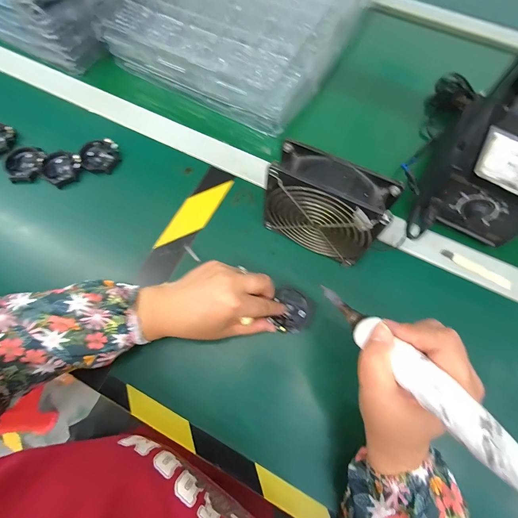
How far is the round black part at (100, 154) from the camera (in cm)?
40.8
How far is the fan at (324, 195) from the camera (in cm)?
31.2
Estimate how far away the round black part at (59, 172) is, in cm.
40.0
